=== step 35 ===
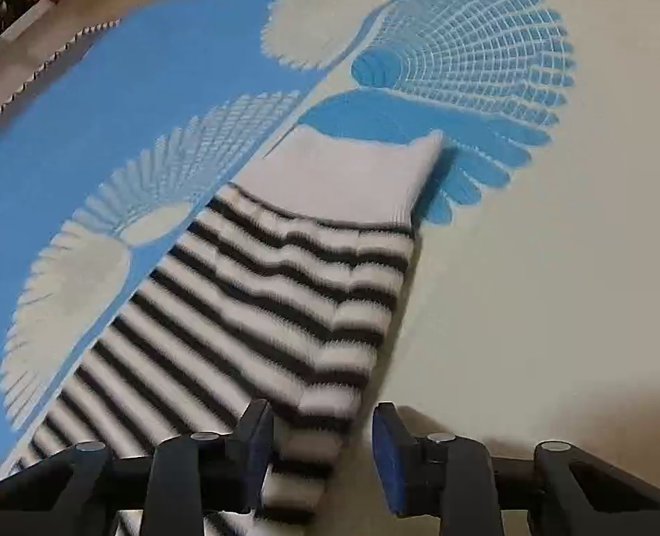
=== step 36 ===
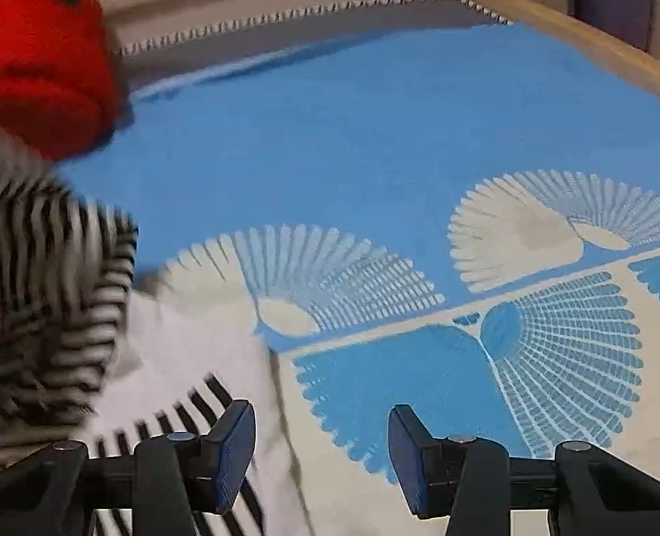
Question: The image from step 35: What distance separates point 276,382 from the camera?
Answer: 18.1 cm

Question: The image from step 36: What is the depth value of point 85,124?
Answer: 65.9 cm

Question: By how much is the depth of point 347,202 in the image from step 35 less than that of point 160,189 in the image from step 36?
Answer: 35.4 cm

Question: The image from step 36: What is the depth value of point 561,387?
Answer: 32.6 cm

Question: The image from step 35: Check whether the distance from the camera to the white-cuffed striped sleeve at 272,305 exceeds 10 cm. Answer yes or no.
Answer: yes

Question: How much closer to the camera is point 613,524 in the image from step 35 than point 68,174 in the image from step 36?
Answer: 58.9 cm

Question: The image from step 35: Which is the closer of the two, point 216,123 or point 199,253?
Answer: point 199,253

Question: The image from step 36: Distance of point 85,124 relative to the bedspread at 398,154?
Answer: 43.7 cm

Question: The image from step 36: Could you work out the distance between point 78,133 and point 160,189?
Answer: 21.3 cm

